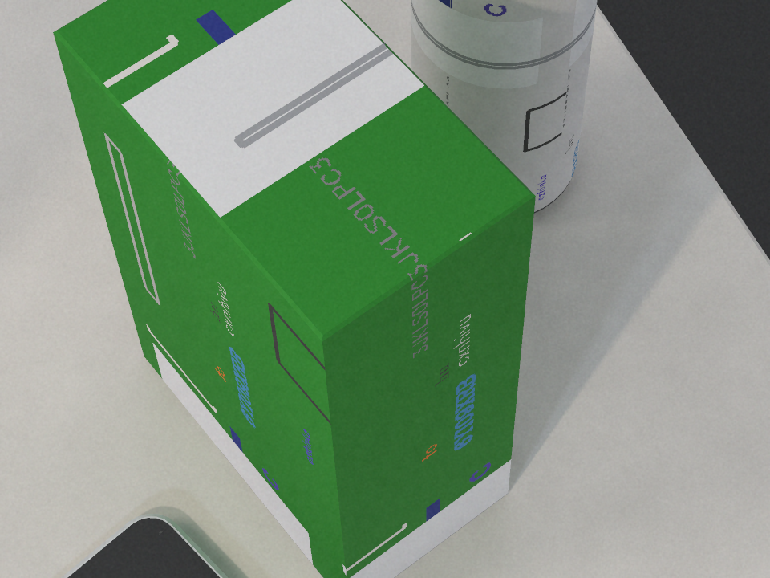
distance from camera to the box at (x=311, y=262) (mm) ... 392
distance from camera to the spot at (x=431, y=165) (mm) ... 404
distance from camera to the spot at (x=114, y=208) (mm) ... 478
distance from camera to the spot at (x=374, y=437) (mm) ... 440
